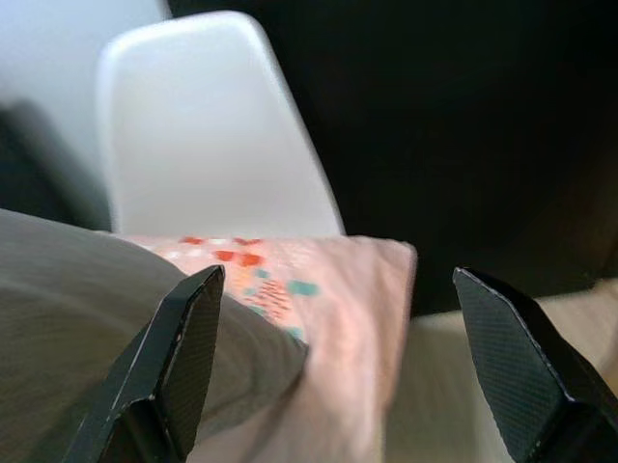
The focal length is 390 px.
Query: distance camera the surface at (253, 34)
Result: 0.501m.
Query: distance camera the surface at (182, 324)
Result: 0.082m.
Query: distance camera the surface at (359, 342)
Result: 0.369m.
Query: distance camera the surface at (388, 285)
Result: 0.421m.
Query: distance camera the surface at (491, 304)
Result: 0.093m.
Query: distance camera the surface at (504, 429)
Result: 0.084m.
